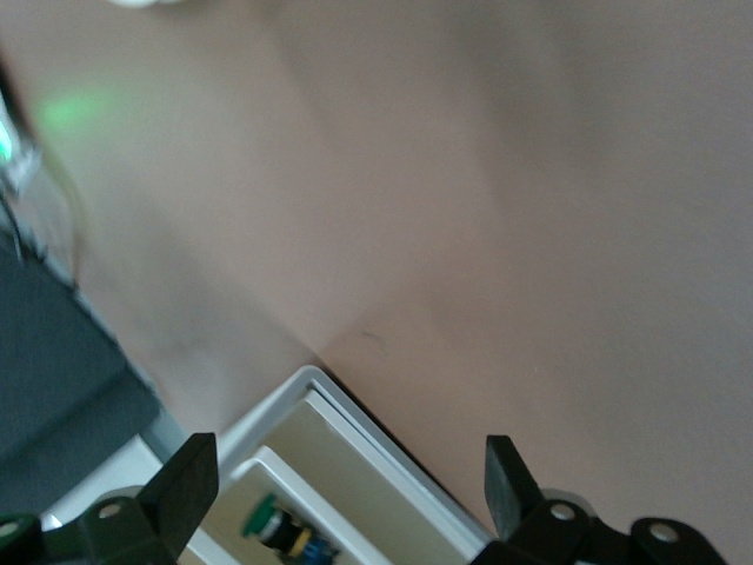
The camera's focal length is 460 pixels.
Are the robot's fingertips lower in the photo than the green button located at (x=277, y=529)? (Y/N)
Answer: N.
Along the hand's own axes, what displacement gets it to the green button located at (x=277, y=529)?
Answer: The gripper should go 75 mm left, 155 mm down and 197 mm forward.
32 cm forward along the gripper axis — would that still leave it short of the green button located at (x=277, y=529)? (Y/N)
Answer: N
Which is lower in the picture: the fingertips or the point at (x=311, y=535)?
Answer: The point at (x=311, y=535) is lower in the picture.
